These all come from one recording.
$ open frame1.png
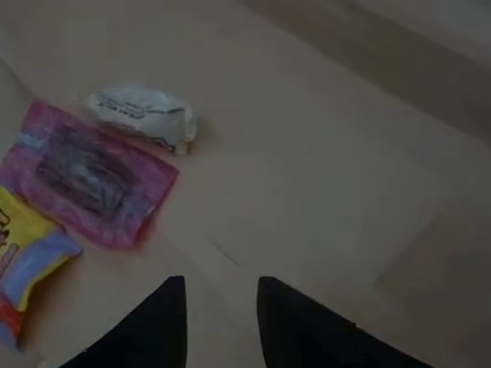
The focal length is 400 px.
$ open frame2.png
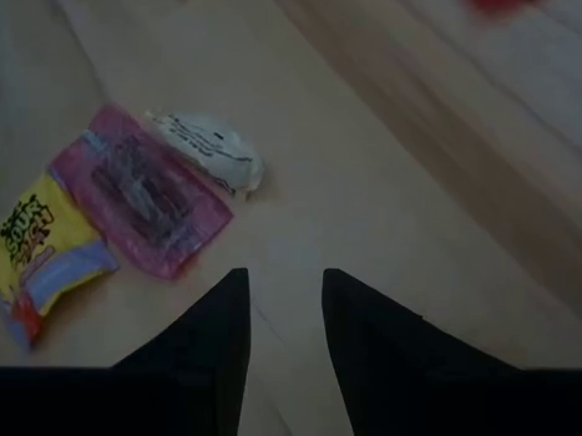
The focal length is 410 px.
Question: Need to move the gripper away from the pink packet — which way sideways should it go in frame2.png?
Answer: right

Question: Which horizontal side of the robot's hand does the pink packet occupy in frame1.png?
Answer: left

